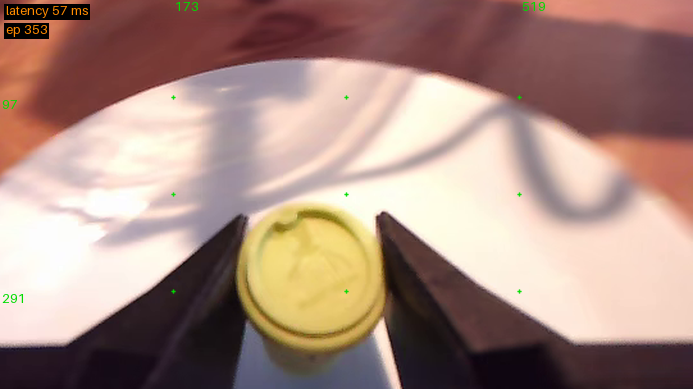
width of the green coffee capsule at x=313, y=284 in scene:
3 cm
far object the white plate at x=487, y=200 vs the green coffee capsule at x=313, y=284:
the white plate
